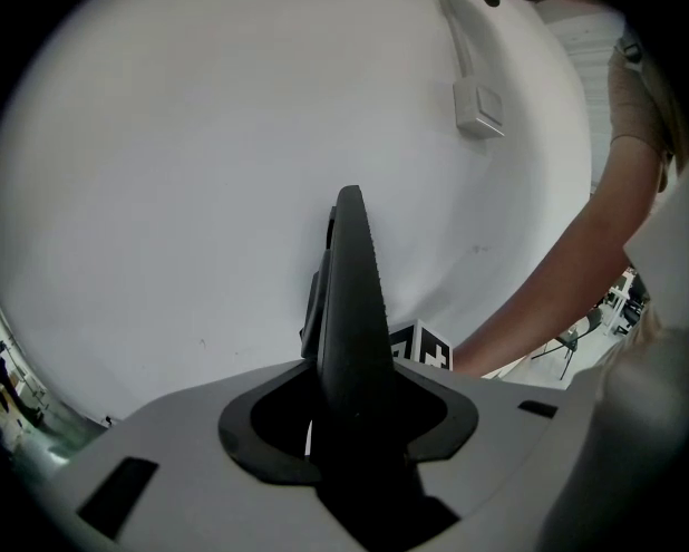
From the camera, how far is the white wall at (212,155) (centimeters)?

Roughly 13.7 centimeters.

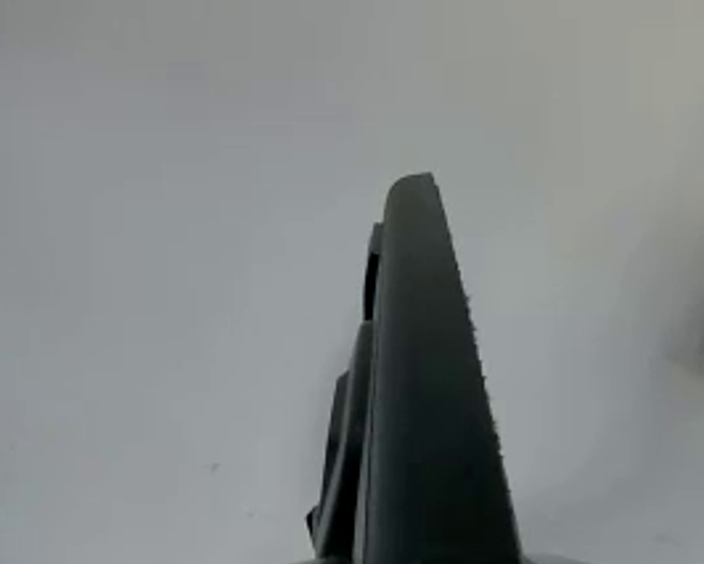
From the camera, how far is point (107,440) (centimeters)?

Roughly 38.5 centimeters.

